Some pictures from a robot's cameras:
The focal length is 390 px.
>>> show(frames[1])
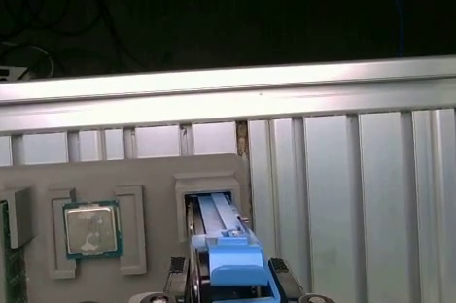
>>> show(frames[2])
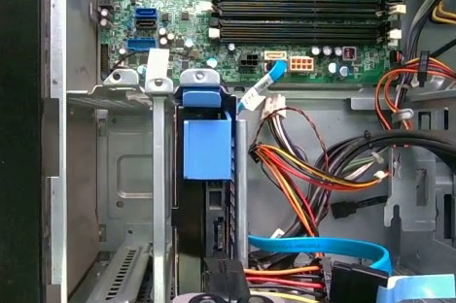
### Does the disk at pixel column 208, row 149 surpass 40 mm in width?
No

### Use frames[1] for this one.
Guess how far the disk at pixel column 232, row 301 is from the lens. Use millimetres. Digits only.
116

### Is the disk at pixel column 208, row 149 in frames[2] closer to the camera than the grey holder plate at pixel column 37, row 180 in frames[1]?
Yes

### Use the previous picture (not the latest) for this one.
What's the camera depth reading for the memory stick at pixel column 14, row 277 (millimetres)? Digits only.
248

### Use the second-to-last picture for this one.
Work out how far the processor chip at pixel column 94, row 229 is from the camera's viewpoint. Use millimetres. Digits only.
253

